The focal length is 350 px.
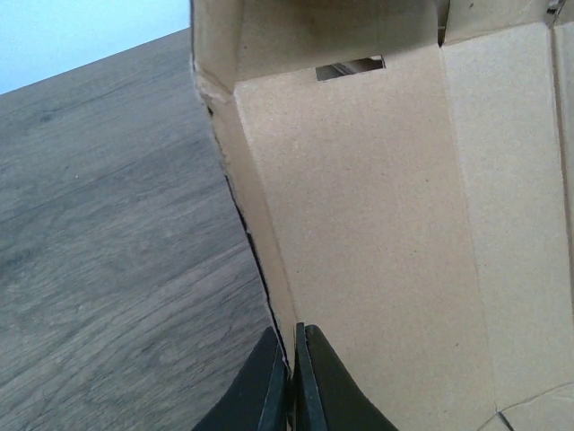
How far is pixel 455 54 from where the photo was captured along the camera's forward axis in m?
0.147

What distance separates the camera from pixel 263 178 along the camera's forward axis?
12.4 cm

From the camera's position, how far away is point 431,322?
158 mm

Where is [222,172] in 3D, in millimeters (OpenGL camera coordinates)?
(-59, 39, -304)

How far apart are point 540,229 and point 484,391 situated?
8.1cm

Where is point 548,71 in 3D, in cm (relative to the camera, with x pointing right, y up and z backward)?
(11.3, 6.4, -15.2)

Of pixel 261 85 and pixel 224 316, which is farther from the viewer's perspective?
pixel 224 316

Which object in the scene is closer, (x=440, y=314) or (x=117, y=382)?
(x=440, y=314)

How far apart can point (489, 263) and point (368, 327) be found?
65mm

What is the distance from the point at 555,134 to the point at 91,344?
28.3cm

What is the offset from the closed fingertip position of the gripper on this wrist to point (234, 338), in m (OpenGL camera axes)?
(-0.035, -0.039, -0.122)

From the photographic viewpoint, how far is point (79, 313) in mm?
238

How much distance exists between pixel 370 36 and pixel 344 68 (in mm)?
16

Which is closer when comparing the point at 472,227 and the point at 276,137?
the point at 276,137

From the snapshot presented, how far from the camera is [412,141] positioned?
0.148 meters

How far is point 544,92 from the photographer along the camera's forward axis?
6.04 inches

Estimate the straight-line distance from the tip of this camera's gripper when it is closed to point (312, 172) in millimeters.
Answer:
64

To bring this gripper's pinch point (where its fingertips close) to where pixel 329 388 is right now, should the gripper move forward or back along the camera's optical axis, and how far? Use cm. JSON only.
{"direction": "back", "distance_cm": 3.5}

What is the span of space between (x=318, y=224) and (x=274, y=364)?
0.072 metres

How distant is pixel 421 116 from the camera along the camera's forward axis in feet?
0.486

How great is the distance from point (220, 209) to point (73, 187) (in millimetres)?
146

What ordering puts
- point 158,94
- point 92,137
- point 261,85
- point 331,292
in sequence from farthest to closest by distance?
point 158,94
point 92,137
point 331,292
point 261,85

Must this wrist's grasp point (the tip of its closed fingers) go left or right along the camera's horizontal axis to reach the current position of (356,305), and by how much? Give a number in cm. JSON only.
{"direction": "right", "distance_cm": 2.7}

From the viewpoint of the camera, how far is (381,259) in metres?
0.148

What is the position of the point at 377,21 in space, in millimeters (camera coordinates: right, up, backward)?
(33, 75, -133)

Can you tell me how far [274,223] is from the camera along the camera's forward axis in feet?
0.419

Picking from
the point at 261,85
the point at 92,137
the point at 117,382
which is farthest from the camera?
the point at 92,137
